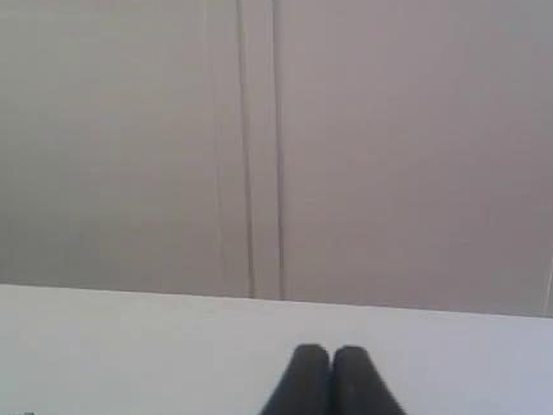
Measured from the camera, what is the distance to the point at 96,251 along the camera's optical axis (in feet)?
4.29

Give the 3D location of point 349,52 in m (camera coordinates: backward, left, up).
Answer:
(-1.064, -0.123, 0.261)

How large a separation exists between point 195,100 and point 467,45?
478 millimetres

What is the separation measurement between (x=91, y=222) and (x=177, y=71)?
1.188ft

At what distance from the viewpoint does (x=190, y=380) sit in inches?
27.69

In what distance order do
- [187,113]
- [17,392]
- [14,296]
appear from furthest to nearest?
[187,113], [14,296], [17,392]

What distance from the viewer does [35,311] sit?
84.7 cm

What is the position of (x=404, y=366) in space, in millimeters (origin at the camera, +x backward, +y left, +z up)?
(-716, -147, -183)

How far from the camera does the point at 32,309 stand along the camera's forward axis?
0.85 metres

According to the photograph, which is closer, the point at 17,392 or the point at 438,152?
the point at 17,392

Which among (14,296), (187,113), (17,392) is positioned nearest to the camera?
(17,392)

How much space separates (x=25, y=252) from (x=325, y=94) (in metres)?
0.71

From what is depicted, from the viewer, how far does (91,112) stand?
1.20 metres

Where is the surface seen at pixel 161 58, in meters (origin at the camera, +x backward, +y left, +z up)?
(-1.138, 0.201, 0.261)

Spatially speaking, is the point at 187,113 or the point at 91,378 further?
the point at 187,113

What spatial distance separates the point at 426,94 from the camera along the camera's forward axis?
3.479 ft

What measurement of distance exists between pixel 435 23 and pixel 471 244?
15.69 inches

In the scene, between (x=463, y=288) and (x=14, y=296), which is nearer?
(x=14, y=296)

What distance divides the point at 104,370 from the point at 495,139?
724 mm

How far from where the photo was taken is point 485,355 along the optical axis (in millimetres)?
733

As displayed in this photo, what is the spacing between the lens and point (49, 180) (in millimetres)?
1272

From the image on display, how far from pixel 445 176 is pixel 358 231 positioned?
19.2 cm

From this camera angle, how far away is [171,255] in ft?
4.18
